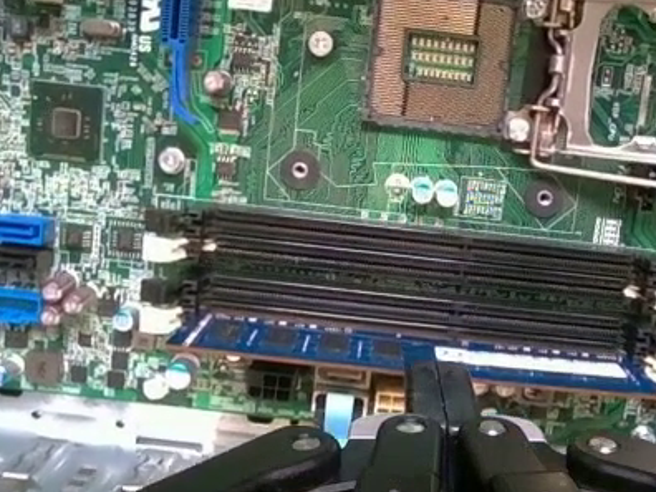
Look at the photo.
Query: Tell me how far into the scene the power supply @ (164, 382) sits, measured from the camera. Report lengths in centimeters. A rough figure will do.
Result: I can't tell, because I don't see any power supply.
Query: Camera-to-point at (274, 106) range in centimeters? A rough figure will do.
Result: 20 cm or so.
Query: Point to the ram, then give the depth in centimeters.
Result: (289, 342), 19 cm
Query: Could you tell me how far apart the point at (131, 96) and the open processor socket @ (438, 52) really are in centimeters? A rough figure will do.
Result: It comes to 9 cm.
